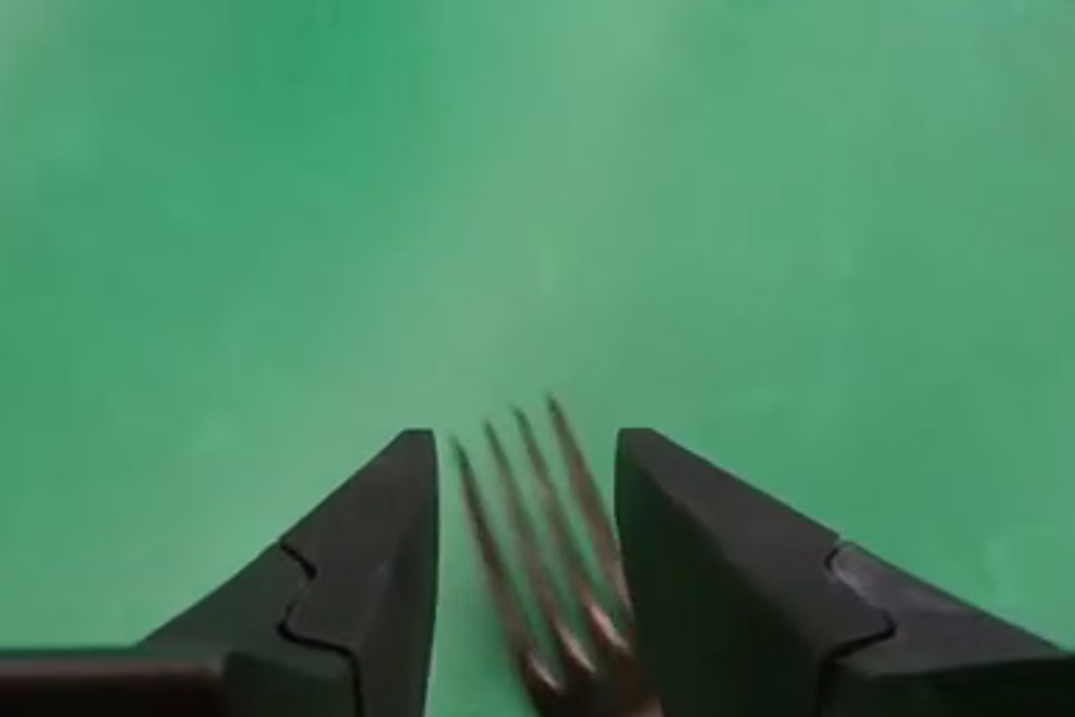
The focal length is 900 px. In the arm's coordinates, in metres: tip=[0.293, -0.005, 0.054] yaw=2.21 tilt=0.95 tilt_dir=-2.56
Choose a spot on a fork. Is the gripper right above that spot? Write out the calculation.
Fork: at (593, 698)
Going straight down, the gripper lands at: (474, 616)
Gap right in the image ≈ 0.020 m
Gap up in the image ≈ -0.014 m
Image right, in the arm's axes = (cos(yaw), sin(yaw)) = (cos(2.21), sin(2.21)) = (-0.597, 0.803)
Image up, in the arm's axes = (-sin(yaw), cos(yaw)) = (-0.803, -0.597)
Move = gap right × image right + gap up × image up = 0.020 × (-0.597, 0.803) + (-0.014) × (-0.803, -0.597) = (-0.001, 0.024) m
Goal = tip + move = (0.293, -0.005) + (-0.001, 0.024) = (0.292, 0.019) m
Distance to move = √((-0.001)² + 0.024²) = 0.024 m
Lined up (within 0.02 m)? 0.024 ≥ 0.02, so no
